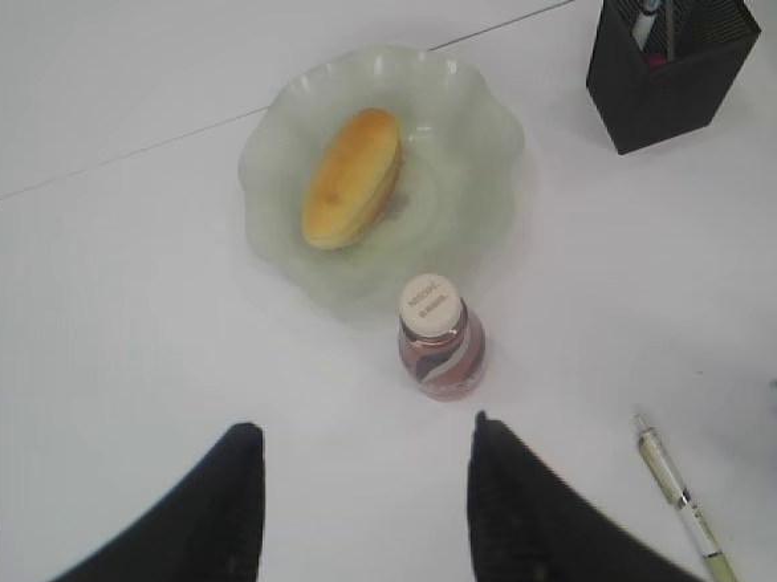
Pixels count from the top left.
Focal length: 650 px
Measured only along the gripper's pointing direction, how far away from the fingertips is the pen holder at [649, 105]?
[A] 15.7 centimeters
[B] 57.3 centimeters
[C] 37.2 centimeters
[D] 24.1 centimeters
[C]
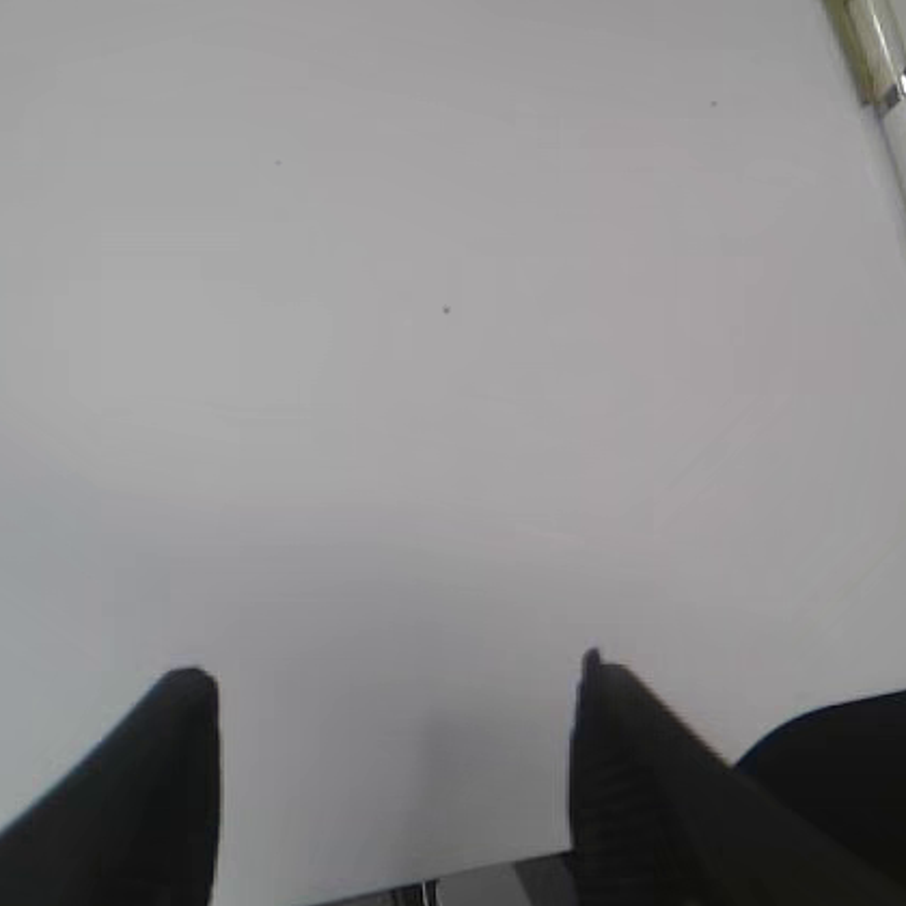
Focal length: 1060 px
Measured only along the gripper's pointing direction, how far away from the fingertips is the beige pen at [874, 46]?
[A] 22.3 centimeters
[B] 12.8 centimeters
[A]
